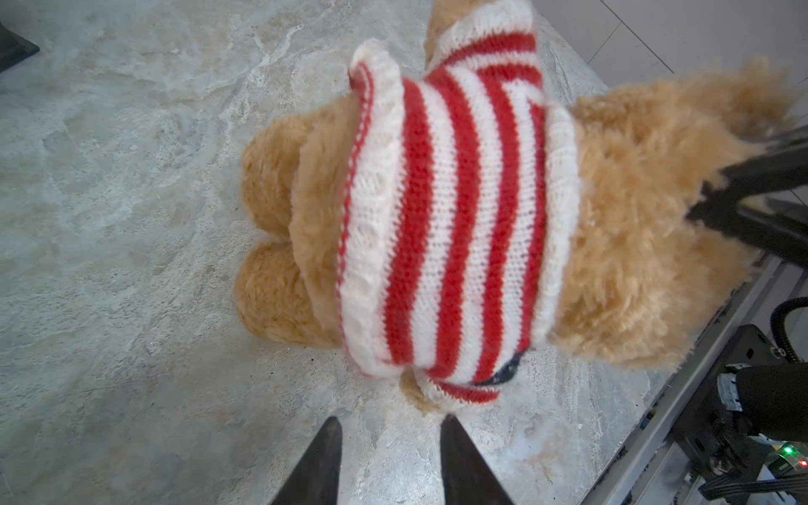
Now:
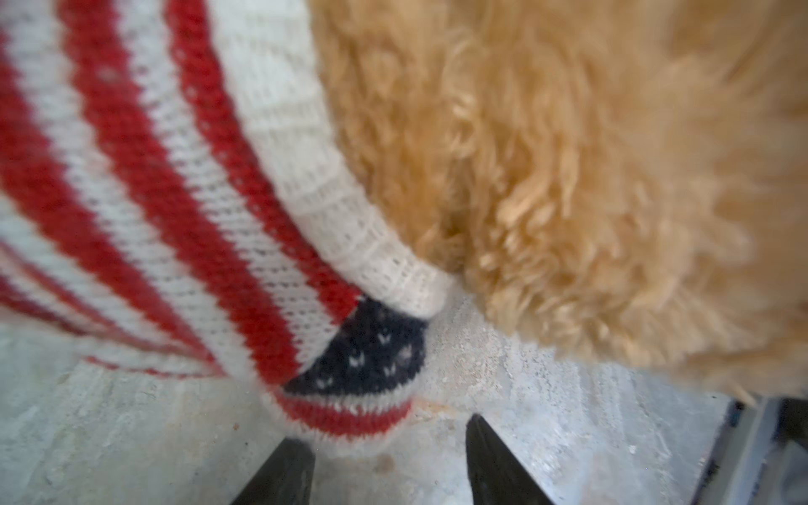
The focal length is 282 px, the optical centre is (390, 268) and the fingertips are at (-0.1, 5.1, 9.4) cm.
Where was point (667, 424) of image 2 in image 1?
[604, 416]
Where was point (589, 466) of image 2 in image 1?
[551, 430]
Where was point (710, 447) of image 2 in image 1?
[627, 436]
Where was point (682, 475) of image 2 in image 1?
[606, 449]
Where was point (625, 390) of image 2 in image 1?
[584, 387]
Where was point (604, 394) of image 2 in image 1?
[569, 386]
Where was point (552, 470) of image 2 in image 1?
[527, 427]
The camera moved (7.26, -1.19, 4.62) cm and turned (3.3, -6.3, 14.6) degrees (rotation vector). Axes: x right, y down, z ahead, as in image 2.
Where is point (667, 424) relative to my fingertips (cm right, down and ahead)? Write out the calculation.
Match in image 1: (604, 416)
Lens distortion: small, but non-square pixels can throw off triangulation
Depth ≈ 18.5 cm
Right of the camera ≈ 18.4 cm
Down from the camera ≈ 9.5 cm
From the fingertips = (right, down, depth) - fingertips = (18.4, 9.5, 18.5) - (-0.1, 5.1, 9.4) = (18.5, 4.4, 9.1) cm
Between the fingers? no
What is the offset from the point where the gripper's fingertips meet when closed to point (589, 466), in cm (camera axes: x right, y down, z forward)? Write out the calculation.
Match in image 1: (551, 430)
Lens distortion: small, but non-square pixels can throw off triangulation
Depth ≈ 17.3 cm
Right of the camera ≈ 12.4 cm
Down from the camera ≈ 11.3 cm
From the fingertips = (right, down, depth) - fingertips = (12.4, 11.3, 17.3) - (-0.1, 5.1, 9.4) = (12.5, 6.2, 7.9) cm
Between the fingers? no
